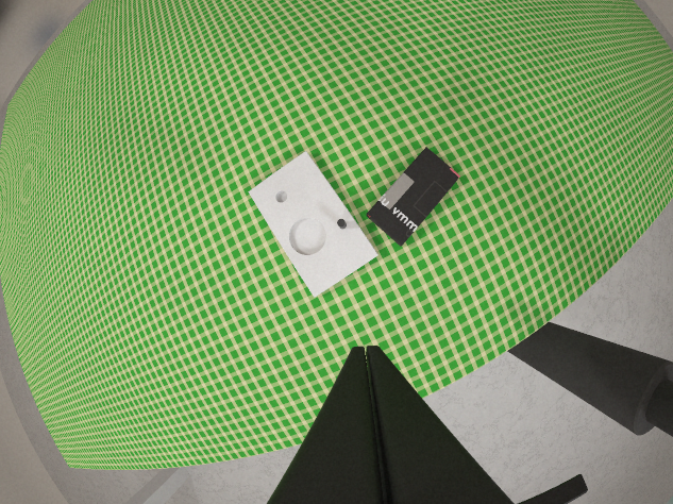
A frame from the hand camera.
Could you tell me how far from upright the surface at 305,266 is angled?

90°.

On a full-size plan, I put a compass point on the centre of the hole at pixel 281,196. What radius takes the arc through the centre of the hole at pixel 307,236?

34 mm.

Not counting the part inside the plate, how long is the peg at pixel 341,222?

12 mm.

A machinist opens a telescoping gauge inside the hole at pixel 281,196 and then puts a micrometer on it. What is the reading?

8 mm.

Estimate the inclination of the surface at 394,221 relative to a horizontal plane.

0°.

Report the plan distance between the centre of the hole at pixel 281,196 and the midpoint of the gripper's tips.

96 mm.

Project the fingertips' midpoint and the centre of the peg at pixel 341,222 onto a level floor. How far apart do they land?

58 mm.

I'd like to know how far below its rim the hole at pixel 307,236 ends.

4 mm.

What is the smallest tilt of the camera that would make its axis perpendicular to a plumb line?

84°.

